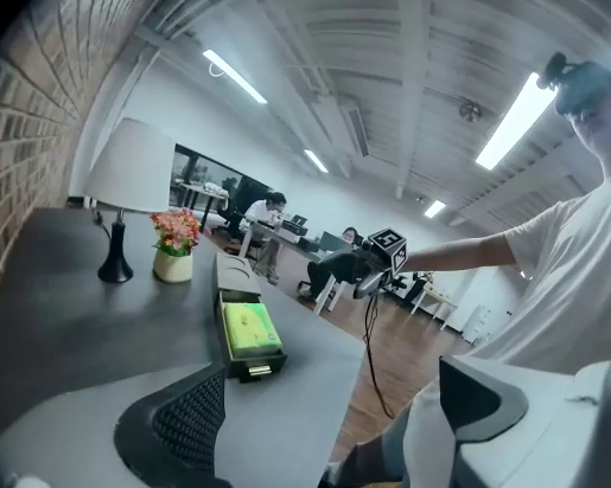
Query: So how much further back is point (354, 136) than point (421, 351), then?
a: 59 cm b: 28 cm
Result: a
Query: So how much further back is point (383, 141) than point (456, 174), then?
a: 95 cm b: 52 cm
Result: b
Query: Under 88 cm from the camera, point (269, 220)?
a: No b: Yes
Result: a
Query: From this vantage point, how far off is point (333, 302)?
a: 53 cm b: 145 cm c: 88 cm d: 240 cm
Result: d
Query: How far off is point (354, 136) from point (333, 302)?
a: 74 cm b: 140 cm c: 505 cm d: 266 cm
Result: d
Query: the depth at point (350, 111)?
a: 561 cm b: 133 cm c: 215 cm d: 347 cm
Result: c
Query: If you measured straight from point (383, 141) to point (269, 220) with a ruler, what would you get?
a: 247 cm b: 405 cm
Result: a
